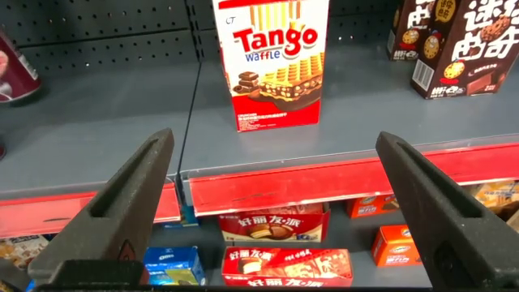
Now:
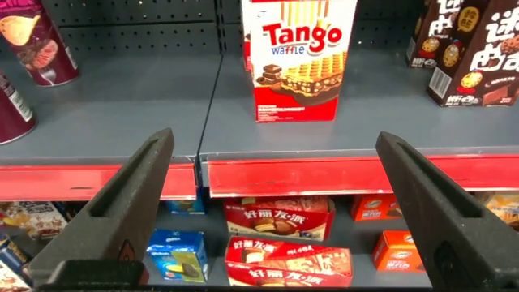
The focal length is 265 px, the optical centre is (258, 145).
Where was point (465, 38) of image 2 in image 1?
[443, 29]
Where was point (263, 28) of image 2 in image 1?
[234, 35]
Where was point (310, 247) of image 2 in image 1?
[307, 251]
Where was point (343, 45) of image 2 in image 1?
[319, 45]
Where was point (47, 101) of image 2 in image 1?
[16, 127]
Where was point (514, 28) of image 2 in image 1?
[492, 15]
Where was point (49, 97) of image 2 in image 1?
[18, 123]
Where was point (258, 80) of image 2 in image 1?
[235, 89]
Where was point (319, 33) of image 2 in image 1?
[293, 36]
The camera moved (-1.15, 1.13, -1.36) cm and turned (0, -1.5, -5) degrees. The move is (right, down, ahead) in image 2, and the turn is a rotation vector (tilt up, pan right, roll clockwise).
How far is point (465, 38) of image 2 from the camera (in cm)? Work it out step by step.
Same point in image 1: (443, 29)
Lens distortion: small
Corrected for the turn = (443, 29) rotated by (0, 1.5, 5) degrees = (463, 44)
Shift in y = 44 - 38 = 6 px, too small to triangulate
Depth by eye ≈ 29.5 cm
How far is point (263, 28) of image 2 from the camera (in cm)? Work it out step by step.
Same point in image 1: (234, 35)
Lens distortion: small
Corrected for the turn = (234, 35) rotated by (0, 1.5, 5) degrees = (251, 34)
Shift in x = 251 - 263 = -12 px
Pixels from centre = 251 - 258 = -7 px
Depth = (focal length × move right - pixels from centre × move ahead) / shift = (265 × (-1.15) - (-7) × (-1.36)) / (-12) = (-304.75 - 9.52) / (-12) = -314.27 / (-12) = 26.2 cm
